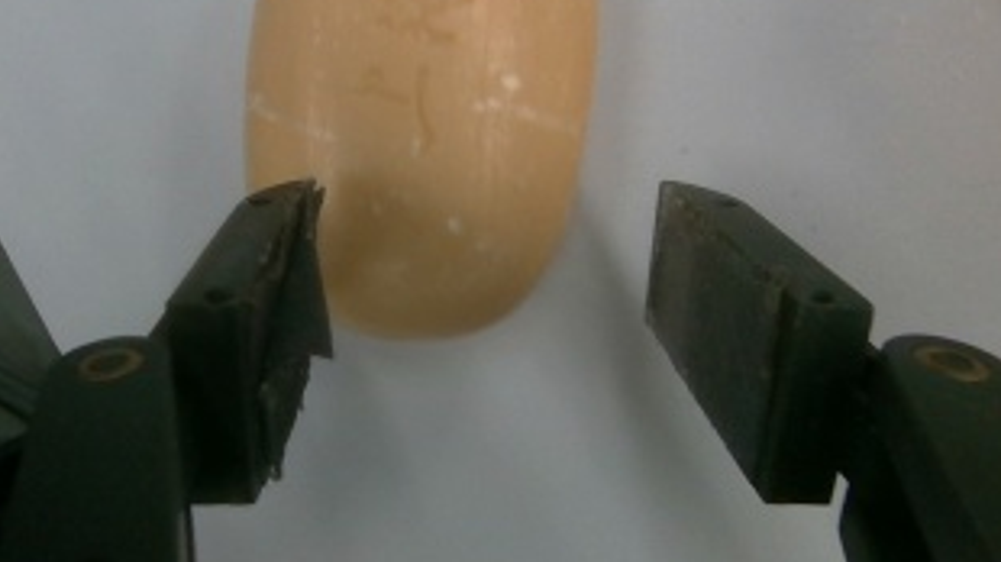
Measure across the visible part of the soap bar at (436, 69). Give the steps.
Physical span ≈ 5.9 cm
Endpoints: (249, 43), (591, 91)
Span in the image = sqrt((591 - 249)^2 + (91 - 43)^2) = 345 px
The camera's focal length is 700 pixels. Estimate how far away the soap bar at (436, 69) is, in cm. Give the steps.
Distance = focal length * physical span / span in the image = 700 * 5.9 / 345 = 12.0 cm
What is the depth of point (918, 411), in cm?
5.9
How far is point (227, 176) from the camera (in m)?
0.14
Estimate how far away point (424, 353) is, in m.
0.14
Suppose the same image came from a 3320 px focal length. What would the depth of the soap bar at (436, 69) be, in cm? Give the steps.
Distance = focal length * physical span / span in the image = 3320 * 5.9 / 345 = 56.8 cm
